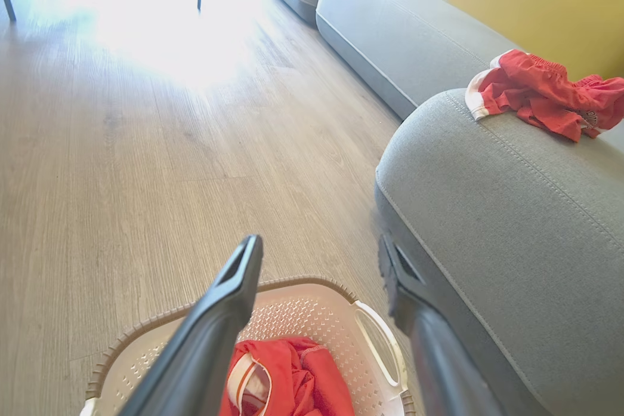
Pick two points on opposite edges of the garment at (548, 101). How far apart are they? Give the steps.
True size ≈ 10.1 cm
Edges: (543, 127), (557, 64)
Apparent size = √((557 - 543)² + (127 - 64)²) = 65 px
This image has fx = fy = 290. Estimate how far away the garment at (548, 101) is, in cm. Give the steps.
Depth = focal length × true size / apparent size = 290 × 10.1 / 65 = 45.1 cm
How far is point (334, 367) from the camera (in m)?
0.407
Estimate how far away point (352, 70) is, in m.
1.381
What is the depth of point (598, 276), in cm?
34.5
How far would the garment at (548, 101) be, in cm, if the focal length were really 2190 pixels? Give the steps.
Depth = focal length × true size / apparent size = 2190 × 10.1 / 65 = 340.3 cm
